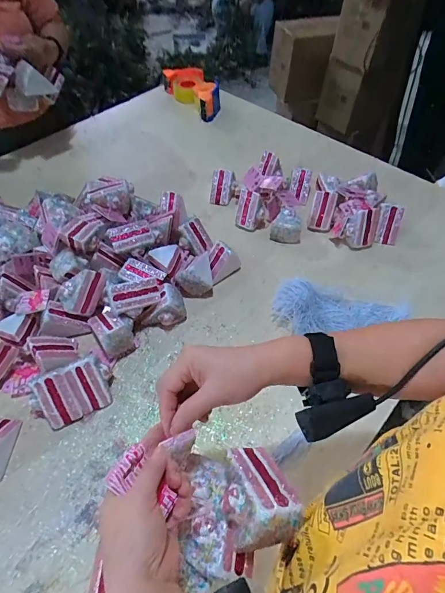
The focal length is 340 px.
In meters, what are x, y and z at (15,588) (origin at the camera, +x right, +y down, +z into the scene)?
(-0.270, 0.382, 0.451)

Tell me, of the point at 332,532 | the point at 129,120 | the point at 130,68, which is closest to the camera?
the point at 332,532

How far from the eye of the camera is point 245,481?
32.9 centimetres

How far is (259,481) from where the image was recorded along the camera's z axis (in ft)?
1.08

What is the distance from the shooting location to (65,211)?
689 millimetres

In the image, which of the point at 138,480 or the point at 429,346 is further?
the point at 429,346

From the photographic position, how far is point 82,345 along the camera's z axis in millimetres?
650

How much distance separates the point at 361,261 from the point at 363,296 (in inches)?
4.75

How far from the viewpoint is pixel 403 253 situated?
32.48 inches

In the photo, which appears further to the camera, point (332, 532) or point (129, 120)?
point (129, 120)

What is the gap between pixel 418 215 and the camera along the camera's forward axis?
2.933ft

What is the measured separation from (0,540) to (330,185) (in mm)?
926

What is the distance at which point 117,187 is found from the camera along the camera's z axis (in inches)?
29.90

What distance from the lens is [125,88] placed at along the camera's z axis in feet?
7.15

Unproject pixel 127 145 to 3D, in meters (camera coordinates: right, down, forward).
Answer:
(-0.288, -0.457, 1.044)

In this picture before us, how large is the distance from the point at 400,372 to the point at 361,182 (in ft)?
2.14

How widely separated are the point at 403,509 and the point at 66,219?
69.4cm

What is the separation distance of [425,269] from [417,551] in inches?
29.59

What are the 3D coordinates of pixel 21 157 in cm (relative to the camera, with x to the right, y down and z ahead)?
(-57.4, -39.6, 98.4)

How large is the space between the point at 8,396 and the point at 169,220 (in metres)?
0.44

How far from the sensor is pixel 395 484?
0.787 feet

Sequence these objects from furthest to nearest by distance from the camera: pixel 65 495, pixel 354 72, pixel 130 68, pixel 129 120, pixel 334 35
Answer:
pixel 130 68
pixel 354 72
pixel 334 35
pixel 129 120
pixel 65 495

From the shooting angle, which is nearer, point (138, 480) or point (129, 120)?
point (138, 480)
